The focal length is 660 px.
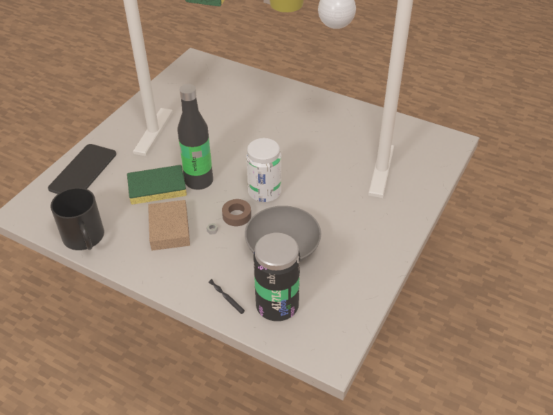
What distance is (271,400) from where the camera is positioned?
171.8 centimetres

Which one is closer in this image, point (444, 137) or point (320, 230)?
point (320, 230)

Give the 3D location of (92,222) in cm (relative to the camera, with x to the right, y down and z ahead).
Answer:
(-34.1, 2.8, 123.2)

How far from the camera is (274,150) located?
127.4 centimetres

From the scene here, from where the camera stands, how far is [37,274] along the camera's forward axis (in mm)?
2016

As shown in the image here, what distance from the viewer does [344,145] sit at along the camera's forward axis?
1.47m

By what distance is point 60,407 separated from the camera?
5.605 ft

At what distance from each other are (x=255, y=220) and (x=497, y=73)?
6.063 ft

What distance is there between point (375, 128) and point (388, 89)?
0.27 m

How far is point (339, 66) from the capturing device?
279.2 cm

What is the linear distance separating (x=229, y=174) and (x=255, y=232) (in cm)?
19.1

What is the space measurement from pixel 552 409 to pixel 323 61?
1.67m

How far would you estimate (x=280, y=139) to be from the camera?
1.48m

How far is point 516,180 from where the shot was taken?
229.1 centimetres

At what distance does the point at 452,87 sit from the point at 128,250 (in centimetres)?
182.2

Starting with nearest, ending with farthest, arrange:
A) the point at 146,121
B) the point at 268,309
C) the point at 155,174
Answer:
1. the point at 268,309
2. the point at 155,174
3. the point at 146,121

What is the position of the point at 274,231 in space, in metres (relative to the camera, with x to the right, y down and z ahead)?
(-0.003, 0.046, 1.283)

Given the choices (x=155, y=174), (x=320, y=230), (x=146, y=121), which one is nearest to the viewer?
(x=320, y=230)

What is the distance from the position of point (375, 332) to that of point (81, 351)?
3.321ft

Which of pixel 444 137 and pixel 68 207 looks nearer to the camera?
pixel 68 207

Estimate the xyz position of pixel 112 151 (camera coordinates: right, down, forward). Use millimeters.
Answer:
(-358, -121, 1447)

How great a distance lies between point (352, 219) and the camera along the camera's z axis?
1.31 meters
